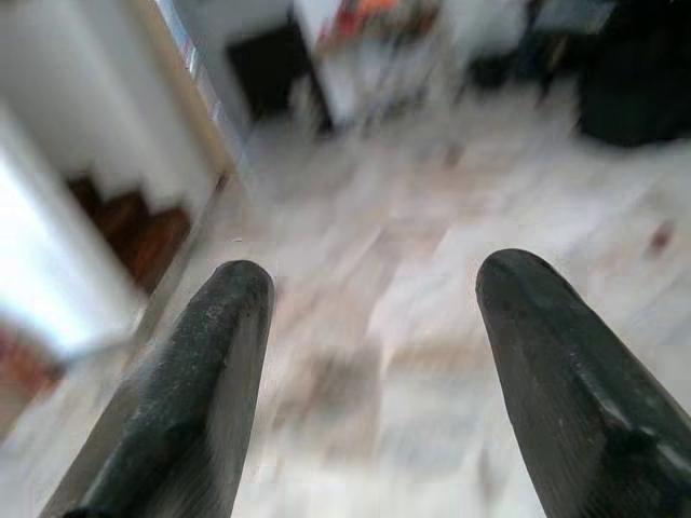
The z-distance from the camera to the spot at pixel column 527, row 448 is 0.075 meters.
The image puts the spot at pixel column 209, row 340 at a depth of 0.066 meters.
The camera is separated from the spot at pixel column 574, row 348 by 0.065 meters.
